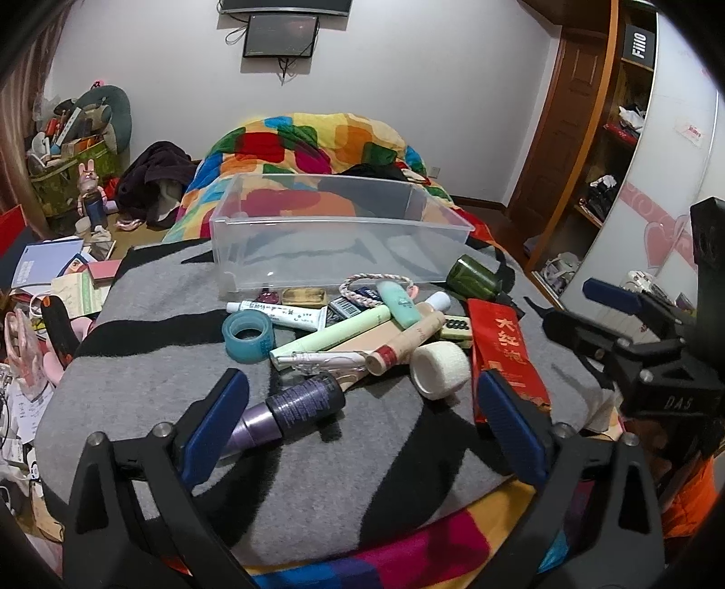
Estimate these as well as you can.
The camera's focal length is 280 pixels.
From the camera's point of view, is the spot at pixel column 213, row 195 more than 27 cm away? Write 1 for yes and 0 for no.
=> 1
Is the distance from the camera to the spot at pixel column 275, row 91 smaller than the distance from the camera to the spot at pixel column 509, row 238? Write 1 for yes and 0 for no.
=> 1
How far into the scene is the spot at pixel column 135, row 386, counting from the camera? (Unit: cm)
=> ~14 cm
